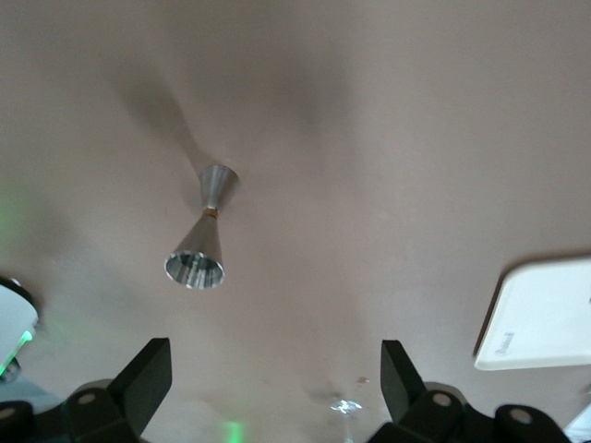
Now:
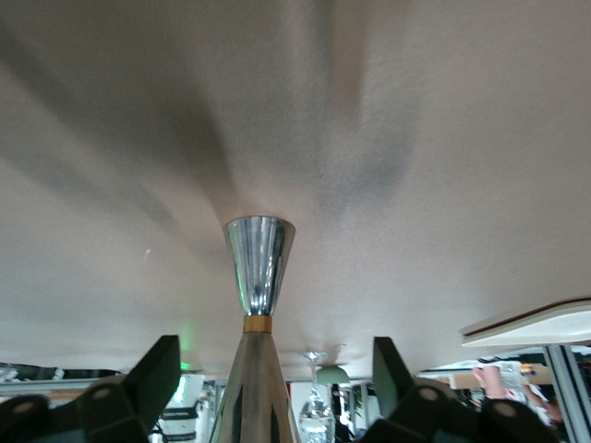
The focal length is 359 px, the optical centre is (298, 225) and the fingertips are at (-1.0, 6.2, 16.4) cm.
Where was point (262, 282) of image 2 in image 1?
[212, 194]
